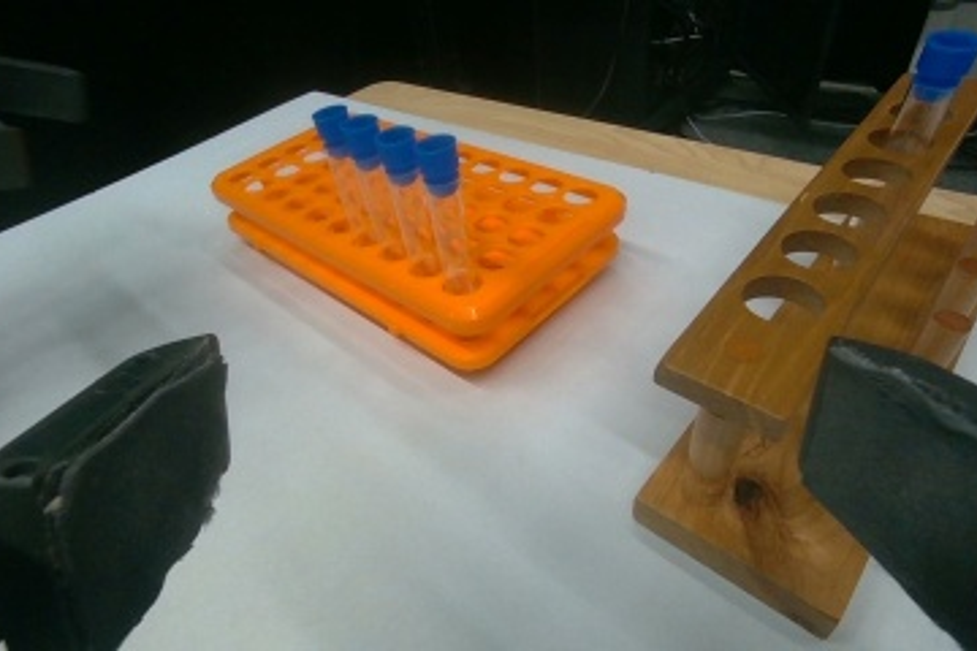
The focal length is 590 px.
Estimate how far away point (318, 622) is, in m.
0.207
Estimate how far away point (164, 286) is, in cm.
38.7
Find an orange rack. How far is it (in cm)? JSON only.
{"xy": [544, 215], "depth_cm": 30.3}
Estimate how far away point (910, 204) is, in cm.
20.3
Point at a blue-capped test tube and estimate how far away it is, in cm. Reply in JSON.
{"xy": [438, 161], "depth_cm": 21.6}
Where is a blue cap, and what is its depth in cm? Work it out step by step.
Location: (951, 50)
Opposite edges: (923, 49), (965, 75)
Size in the image = sqrt((965 - 923)**2 + (75 - 49)**2) = 49 px
Real size ~ 1.6 cm
Distance from the camera = focal length * real size / size in the image = 590 * 1.6 / 49 = 19.3 cm
